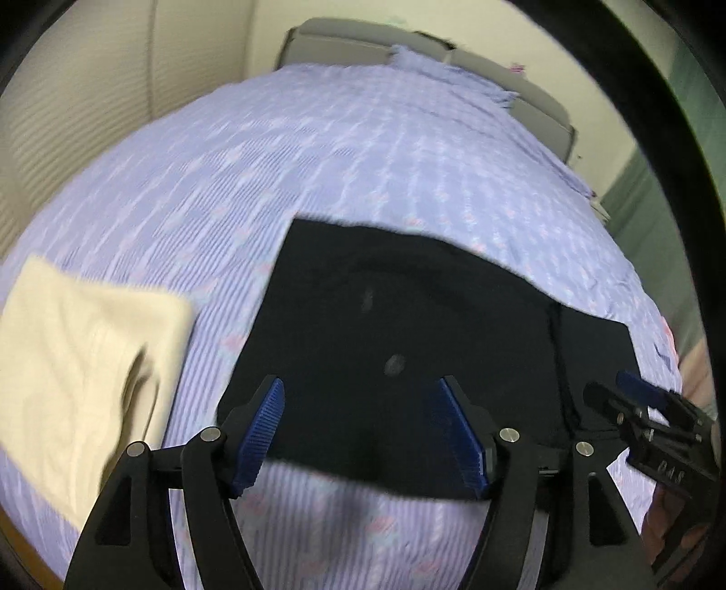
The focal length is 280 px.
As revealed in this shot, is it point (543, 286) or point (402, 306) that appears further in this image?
point (543, 286)

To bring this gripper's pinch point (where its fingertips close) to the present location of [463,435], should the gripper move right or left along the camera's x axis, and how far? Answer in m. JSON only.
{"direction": "right", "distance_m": 0.033}

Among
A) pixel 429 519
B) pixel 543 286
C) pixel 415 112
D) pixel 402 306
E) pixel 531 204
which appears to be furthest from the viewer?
pixel 415 112

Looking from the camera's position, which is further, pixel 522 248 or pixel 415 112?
pixel 415 112

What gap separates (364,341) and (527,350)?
185 millimetres

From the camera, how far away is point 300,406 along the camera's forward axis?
0.674 feet

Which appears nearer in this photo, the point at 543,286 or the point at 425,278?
the point at 425,278

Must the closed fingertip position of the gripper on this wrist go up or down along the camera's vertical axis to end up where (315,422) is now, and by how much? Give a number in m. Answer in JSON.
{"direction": "down", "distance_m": 0.054}

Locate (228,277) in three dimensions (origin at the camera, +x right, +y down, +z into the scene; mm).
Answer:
(-130, -31, 257)

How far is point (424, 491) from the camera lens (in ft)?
0.587

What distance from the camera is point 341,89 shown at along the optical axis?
80.6cm

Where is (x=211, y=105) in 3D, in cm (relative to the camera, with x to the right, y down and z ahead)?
(-40.4, -55.7, 53.3)

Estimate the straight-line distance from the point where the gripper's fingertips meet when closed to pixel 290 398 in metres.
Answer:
0.100

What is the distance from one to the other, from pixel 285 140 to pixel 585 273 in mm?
676

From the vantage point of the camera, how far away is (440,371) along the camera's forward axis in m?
0.236

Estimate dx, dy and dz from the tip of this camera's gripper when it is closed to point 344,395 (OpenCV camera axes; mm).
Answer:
(-11, 35, 84)

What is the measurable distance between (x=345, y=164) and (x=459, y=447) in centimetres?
45.4

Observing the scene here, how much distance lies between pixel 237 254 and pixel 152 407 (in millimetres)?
180

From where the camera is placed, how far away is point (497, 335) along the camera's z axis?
26.9 centimetres

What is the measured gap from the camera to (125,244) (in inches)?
9.62

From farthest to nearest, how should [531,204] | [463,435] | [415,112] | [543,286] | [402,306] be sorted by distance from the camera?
[415,112]
[531,204]
[543,286]
[402,306]
[463,435]

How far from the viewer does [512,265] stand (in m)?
0.376

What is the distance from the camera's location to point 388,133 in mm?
569

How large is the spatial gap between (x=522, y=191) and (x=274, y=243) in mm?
641

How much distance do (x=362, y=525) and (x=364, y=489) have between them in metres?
0.031

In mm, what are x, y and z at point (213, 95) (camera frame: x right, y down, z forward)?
(-462, -676, 598)

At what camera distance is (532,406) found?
23.5 centimetres
